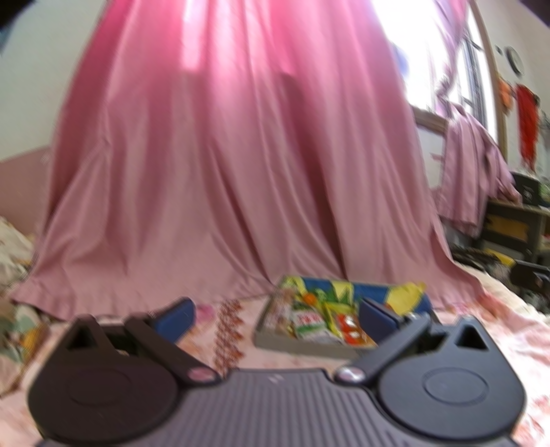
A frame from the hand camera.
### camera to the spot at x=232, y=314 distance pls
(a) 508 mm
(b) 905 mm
a

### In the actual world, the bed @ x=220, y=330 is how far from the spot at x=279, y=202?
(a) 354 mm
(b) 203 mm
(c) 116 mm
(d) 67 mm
a

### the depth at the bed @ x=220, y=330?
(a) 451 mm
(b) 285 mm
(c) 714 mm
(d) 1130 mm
a

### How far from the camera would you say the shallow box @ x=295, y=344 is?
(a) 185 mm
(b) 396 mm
b

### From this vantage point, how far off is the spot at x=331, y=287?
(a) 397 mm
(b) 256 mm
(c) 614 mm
c

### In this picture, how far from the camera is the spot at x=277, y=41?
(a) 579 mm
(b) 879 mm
a

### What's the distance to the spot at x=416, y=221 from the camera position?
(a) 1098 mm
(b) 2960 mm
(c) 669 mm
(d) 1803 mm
c

